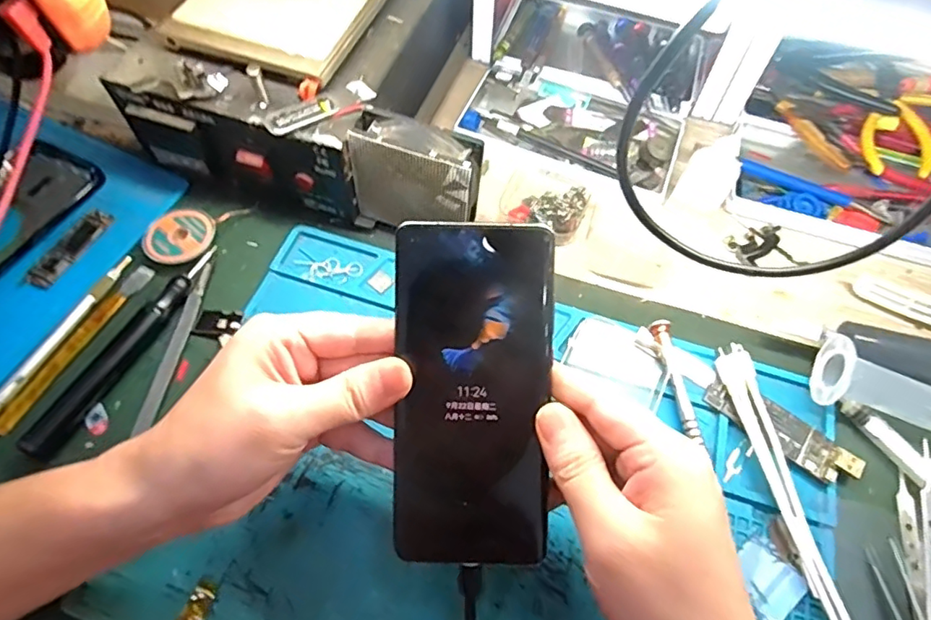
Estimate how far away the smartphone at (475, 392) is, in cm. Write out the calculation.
Edge pixels: (473, 222), (468, 565)
Physical size parallel to the image plane ≈ 15.7 cm
Apparent size = sqrt((473 - 468)^2 + (565 - 222)^2) = 343 px
Focal length ≈ 560 px
Distance from the camera = focal length * physical size / apparent size = 560 * 15.7 / 343 = 25.6 cm
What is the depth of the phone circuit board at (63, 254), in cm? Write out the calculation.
Edge pixels: (104, 213), (32, 286)
Physical size parallel to the image plane ≈ 7.0 cm
Apparent size = sqrt((104 - 32)^2 + (286 - 213)^2) = 103 px
Distance from the camera = focal length * physical size / apparent size = 560 * 7.0 / 103 = 38.1 cm
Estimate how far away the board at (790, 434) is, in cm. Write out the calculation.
Edge pixels: (712, 382), (858, 478)
Physical size parallel to the image plane ≈ 10.7 cm
Apparent size = sqrt((858 - 712)^2 + (478 - 382)^2) = 175 px
Distance from the camera = focal length * physical size / apparent size = 560 * 10.7 / 175 = 34.2 cm
